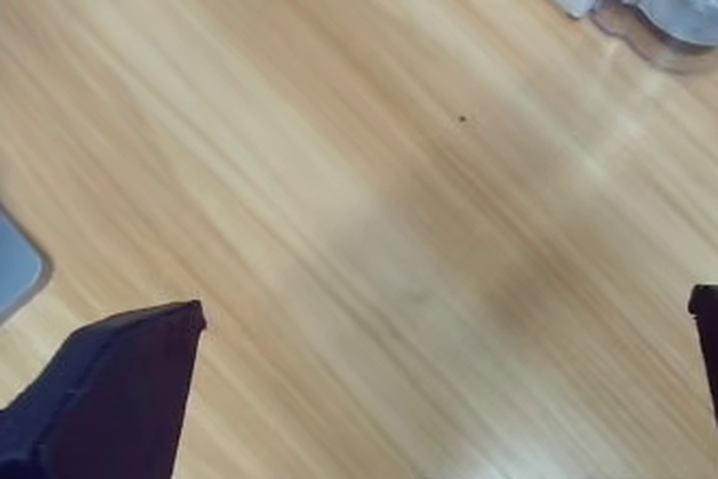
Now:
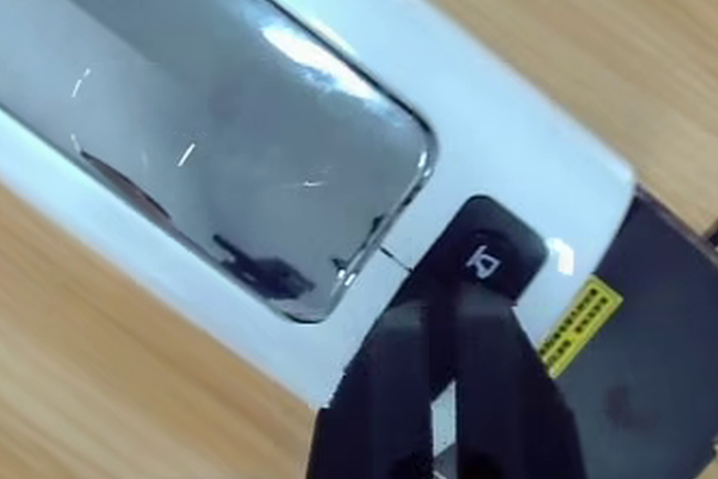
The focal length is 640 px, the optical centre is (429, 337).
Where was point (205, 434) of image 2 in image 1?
[308, 83]
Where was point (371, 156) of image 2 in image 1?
out of view
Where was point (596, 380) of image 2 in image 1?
out of view
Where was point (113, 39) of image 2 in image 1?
out of view
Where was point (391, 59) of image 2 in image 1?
out of view
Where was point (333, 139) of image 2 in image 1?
out of view
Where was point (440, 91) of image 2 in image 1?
out of view
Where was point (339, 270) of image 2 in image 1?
out of view
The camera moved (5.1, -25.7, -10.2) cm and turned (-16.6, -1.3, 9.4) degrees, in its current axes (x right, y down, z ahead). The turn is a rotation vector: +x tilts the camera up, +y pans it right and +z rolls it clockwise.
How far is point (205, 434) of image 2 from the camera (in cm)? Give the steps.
Same point in image 1: (308, 83)
Lens distortion: small
Without the rotation = (308, 83) rotated by (16.6, 1.3, -9.4) degrees = (240, -136)
Shift in y = -136 - 434 = -570 px
Pixels from centre = -136 - 337 = -473 px
Depth = (focal length · move down - pixels from centre · move ahead) / shift = (640 · (-25.7) - (-473) · (-10.2)) / (-570) = (-16448 - 4824.6) / (-570) = -21272.6 / (-570) = 37.3 cm
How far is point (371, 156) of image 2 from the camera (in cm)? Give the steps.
Same point in image 1: out of view, so can't triangulate
Estimated depth ≈ 12.8 cm
